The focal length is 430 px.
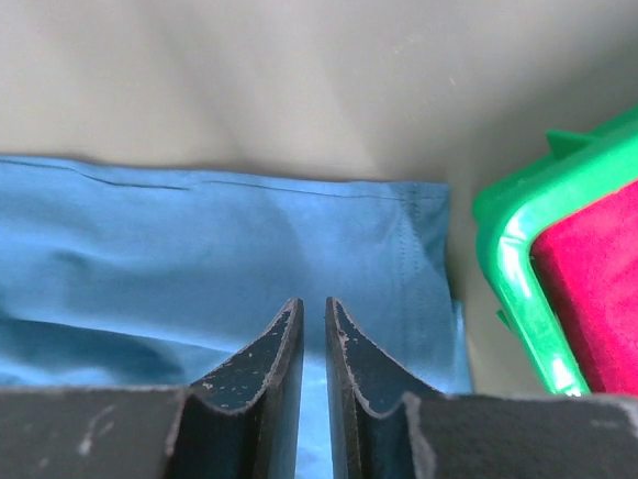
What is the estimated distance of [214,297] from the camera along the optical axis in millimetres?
186

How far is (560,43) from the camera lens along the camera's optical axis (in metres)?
0.160

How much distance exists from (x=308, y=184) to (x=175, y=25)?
74 millimetres

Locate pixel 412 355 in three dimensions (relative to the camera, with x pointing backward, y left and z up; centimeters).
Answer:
(-18.1, -4.0, -4.9)

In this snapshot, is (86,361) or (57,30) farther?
(86,361)

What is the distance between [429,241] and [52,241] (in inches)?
6.15

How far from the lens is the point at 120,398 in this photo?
3.3cm

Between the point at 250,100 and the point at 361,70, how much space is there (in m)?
0.043

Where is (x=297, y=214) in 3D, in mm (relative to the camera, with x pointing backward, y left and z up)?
(-176, 9, 10)

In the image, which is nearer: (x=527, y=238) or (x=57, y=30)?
(x=527, y=238)

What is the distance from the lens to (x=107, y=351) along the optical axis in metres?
0.194

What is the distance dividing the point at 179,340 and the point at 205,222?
0.055 m

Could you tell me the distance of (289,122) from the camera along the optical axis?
0.167m

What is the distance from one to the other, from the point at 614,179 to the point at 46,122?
0.193m

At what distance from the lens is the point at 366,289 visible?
0.607 feet

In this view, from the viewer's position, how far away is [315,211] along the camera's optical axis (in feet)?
0.575

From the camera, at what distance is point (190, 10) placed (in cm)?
15.4

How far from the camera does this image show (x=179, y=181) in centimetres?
17.1

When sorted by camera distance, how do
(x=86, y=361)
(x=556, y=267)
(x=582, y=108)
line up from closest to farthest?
(x=556, y=267) < (x=582, y=108) < (x=86, y=361)

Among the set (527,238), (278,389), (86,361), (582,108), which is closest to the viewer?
(278,389)

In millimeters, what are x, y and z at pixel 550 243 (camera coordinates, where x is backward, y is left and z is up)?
(-140, -76, -1)

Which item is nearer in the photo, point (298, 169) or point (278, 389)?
point (278, 389)
